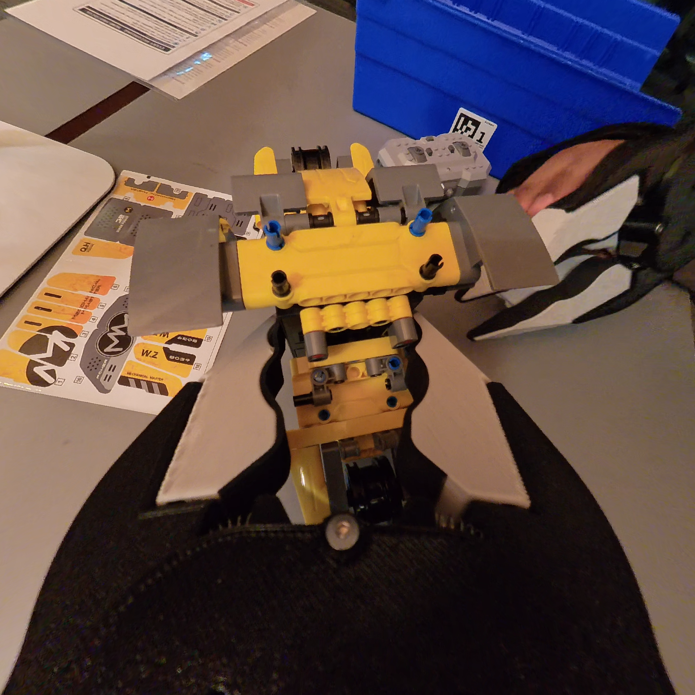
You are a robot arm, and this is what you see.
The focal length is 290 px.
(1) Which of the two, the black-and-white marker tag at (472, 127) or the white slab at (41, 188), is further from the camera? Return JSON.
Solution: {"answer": "black-and-white marker tag"}
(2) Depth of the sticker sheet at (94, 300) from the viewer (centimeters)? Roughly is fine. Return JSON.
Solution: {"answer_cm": 20}
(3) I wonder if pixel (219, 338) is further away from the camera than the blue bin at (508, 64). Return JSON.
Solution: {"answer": false}
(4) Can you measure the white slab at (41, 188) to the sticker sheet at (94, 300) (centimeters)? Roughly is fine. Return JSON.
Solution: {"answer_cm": 11}
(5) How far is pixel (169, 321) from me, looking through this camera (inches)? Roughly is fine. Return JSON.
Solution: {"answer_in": 3}
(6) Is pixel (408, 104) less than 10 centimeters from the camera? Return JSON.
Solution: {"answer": false}
